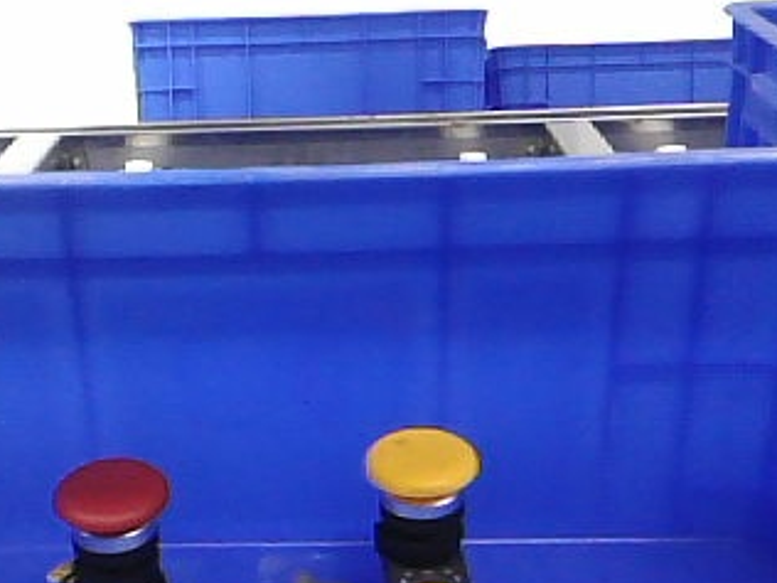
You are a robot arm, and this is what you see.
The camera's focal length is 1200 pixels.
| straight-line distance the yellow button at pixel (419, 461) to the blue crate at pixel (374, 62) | 999 mm |
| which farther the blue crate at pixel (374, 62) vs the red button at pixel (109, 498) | the blue crate |
